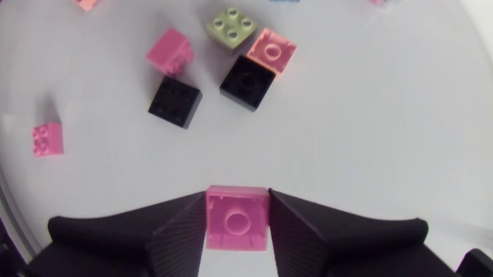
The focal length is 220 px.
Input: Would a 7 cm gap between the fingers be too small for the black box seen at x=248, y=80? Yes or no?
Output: No
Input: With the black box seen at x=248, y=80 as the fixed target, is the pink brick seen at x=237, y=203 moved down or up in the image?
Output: up
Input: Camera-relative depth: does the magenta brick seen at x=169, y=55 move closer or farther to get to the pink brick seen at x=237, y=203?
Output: closer
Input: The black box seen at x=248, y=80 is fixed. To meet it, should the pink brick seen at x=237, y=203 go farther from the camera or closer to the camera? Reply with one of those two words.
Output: farther
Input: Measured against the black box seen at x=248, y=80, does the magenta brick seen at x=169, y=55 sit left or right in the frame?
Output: left
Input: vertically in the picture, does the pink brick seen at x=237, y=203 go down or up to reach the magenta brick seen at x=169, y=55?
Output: up
